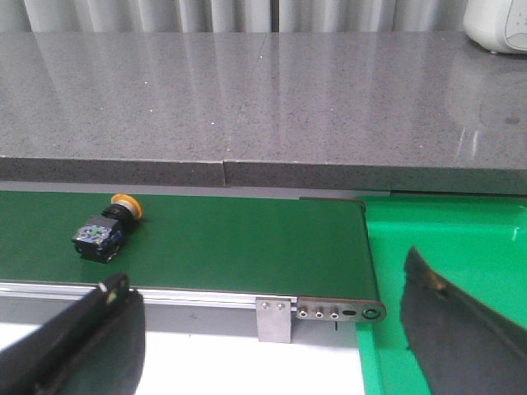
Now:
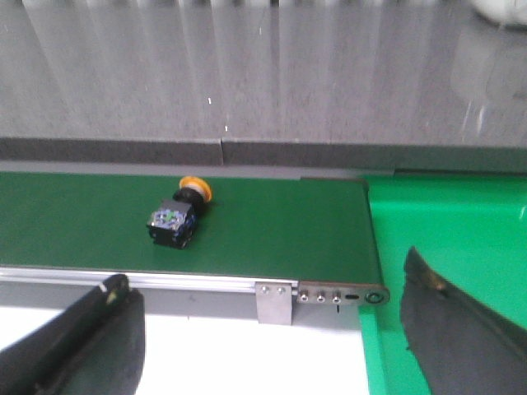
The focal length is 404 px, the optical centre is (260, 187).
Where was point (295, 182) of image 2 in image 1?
[294, 201]
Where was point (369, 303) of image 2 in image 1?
[366, 319]
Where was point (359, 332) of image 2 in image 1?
[357, 350]
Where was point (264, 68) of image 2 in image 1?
[265, 92]
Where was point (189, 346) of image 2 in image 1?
[190, 363]
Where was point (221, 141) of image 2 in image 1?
[223, 163]
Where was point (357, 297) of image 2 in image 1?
[355, 313]
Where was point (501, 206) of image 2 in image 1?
[495, 227]
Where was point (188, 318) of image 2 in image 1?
[189, 335]
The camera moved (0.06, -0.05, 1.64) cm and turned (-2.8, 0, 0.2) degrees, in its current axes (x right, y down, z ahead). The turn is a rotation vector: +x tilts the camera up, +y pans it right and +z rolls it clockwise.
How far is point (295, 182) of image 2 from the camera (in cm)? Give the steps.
In image 1: (294, 201)
Lens distortion: small
With the camera's turn undone = (294, 201) rotated by (2.8, 0, -0.2) degrees = (294, 181)
Parallax in x = 294 - 295 = -1 px, too small to triangulate
Depth: about 47.7 cm
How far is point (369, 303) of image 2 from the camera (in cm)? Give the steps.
In image 1: (366, 319)
Lens distortion: small
With the camera's turn undone = (366, 319) rotated by (2.8, 0, -0.2) degrees = (365, 297)
Parallax in y = 297 - 303 = -6 px, too small to triangulate
Depth: about 37.1 cm
